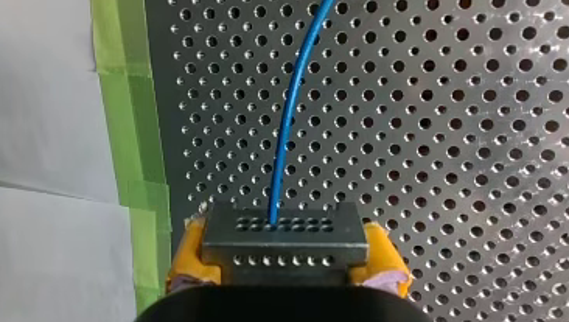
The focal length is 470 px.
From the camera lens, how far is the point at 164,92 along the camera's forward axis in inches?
15.14

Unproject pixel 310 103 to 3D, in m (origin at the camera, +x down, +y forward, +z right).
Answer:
(-0.043, 0.354, 0.019)

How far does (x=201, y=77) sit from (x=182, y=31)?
37 millimetres

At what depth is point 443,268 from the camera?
363 mm

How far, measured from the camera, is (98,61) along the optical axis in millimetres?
392

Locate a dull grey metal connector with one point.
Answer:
(282, 238)

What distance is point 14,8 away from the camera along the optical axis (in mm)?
401

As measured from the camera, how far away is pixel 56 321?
0.52 m

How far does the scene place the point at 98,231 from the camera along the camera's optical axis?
44.8cm

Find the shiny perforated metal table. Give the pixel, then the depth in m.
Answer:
[492, 125], 0.327 m

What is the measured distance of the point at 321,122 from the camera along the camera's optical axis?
14.01 inches

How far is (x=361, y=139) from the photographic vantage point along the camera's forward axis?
35.2 centimetres

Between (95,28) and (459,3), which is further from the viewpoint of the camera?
(95,28)

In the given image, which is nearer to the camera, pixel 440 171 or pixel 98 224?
pixel 440 171

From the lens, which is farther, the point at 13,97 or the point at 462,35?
the point at 13,97

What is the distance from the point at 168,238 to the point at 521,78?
1.021 ft

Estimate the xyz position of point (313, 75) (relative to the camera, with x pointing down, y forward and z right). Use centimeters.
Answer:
(-6.3, 34.7, 2.1)

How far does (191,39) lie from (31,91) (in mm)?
167
